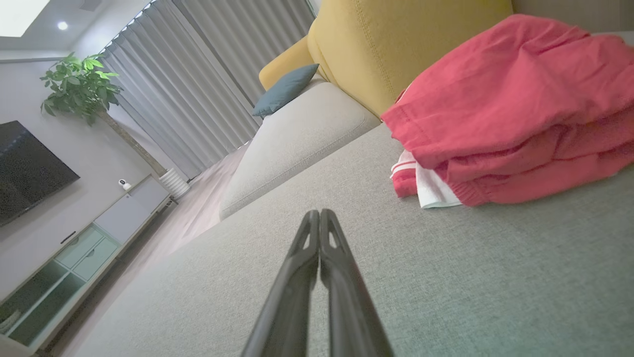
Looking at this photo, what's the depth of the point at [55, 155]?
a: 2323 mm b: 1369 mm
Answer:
a
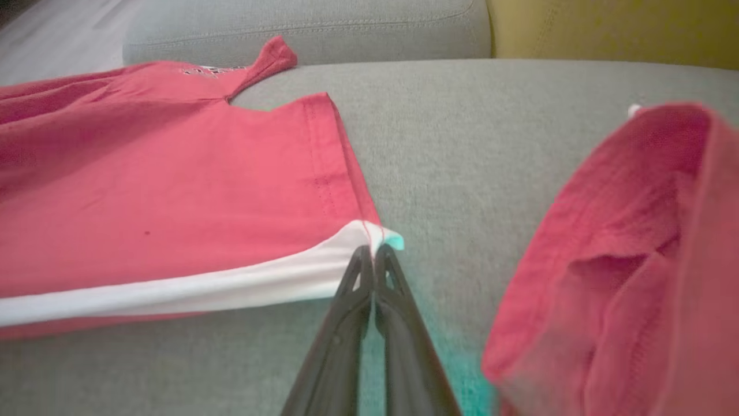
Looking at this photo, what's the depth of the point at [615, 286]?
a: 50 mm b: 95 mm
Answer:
b
